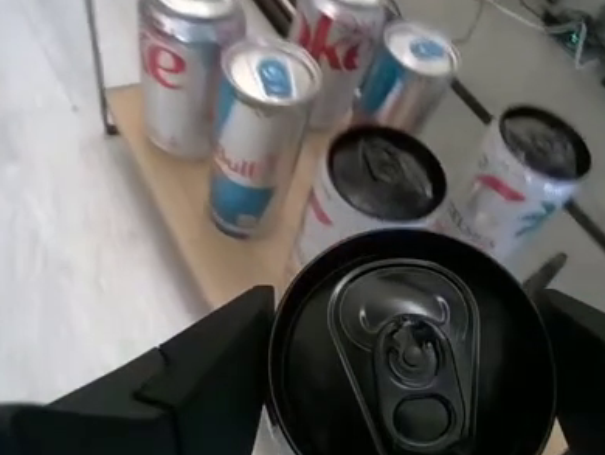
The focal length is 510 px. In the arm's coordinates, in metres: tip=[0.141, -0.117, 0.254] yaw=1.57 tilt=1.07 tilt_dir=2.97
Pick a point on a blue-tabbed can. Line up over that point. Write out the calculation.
Blue-tabbed can: pixel (270, 79)
Where the gripper would land: (408, 309)
Offset right in the image ≈ -0.038 m
Offset up in the image ≈ 0.169 m
Image right, in the arm's axes = (cos(yaw), sin(yaw)) = (cos(1.57), sin(1.57)) = (0.001, 1.000)
Image up, in the arm's axes = (-sin(yaw), cos(yaw)) = (-1.000, 0.001)
Move = offset right × image right + offset up × image up = -0.038 × (0.001, 1.000) + 0.169 × (-1.000, 0.001) = (-0.169, -0.038) m
New position = tip + move = (0.141, -0.117) + (-0.169, -0.038) = (-0.028, -0.155) m
Length of the move = √((-0.169)² + (-0.038)²) = 0.173 m
Lined up before moving (within 0.02 m)? 0.173 ≥ 0.02, so no
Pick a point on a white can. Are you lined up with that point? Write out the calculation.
White can: pixel (526, 174)
Where the gripper would land: (408, 309)
Offset right in the image ≈ 0.094 m
Offset up in the image ≈ 0.124 m
Image right, in the arm's axes = (cos(yaw), sin(yaw)) = (cos(1.57), sin(1.57)) = (0.001, 1.000)
Image up, in the arm's axes = (-sin(yaw), cos(yaw)) = (-1.000, 0.001)
Move = offset right × image right + offset up × image up = 0.094 × (0.001, 1.000) + 0.124 × (-1.000, 0.001) = (-0.124, 0.094) m
New position = tip + move = (0.141, -0.117) + (-0.124, 0.094) = (0.017, -0.023) m
Length of the move = √((-0.124)² + 0.094²) = 0.156 m
Lined up (within 0.02 m)? 0.156 ≥ 0.02, so no
